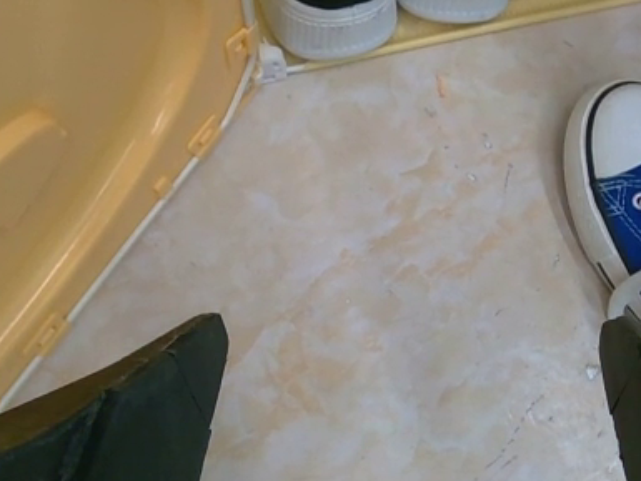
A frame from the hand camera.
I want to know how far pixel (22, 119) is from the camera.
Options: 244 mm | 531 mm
244 mm
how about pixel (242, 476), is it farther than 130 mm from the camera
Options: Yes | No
Yes
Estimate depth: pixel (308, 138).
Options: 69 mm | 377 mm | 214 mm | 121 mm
377 mm
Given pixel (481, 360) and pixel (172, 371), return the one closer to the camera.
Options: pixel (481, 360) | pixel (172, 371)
pixel (172, 371)
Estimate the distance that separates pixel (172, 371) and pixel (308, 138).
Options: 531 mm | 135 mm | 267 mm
267 mm
